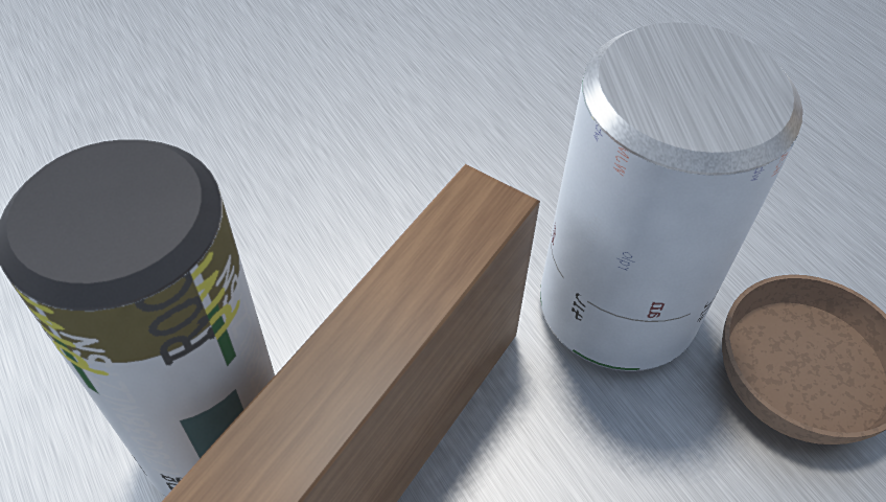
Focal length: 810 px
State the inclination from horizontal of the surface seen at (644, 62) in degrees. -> 0
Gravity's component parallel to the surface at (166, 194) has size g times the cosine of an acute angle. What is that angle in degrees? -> 90
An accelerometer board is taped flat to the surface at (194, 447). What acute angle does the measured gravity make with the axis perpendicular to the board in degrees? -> 90
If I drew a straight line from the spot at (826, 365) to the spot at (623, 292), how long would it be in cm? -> 10
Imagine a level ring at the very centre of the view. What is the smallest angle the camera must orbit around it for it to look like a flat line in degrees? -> 53
